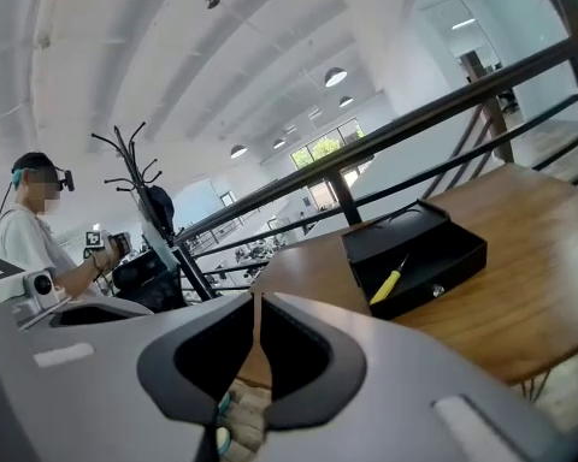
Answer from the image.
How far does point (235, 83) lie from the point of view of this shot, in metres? 3.019
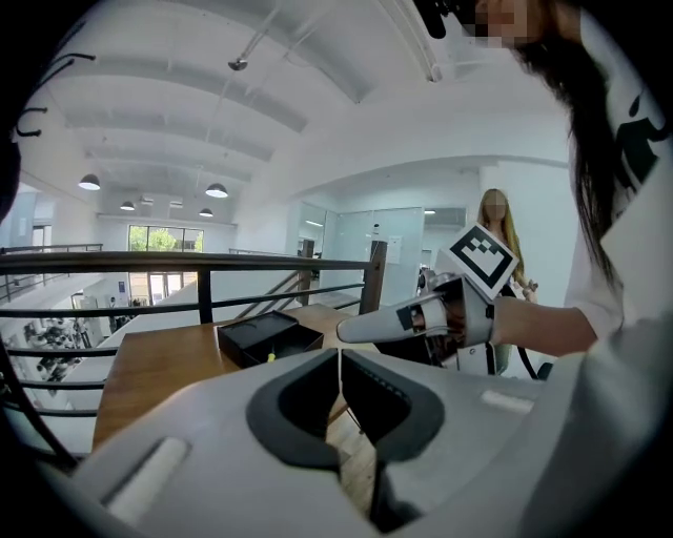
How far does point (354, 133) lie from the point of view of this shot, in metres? 1.813
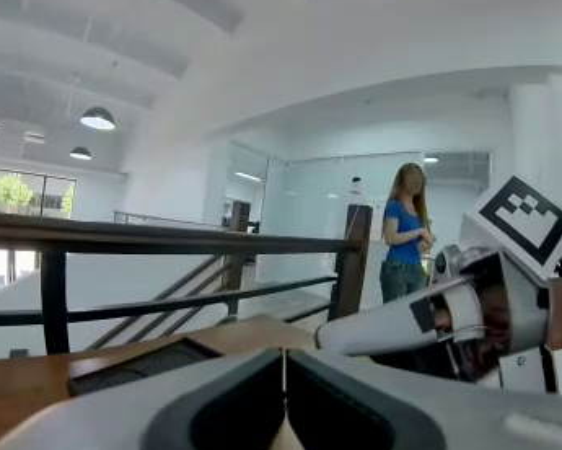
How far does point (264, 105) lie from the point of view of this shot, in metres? 2.232
